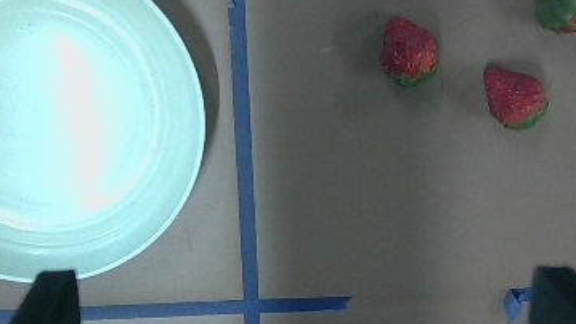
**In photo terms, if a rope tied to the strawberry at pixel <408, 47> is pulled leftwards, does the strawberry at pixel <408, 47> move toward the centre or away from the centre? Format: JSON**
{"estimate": "toward the centre"}

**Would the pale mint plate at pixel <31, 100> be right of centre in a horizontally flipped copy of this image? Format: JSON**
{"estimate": "yes"}

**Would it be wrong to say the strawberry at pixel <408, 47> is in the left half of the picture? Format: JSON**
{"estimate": "yes"}

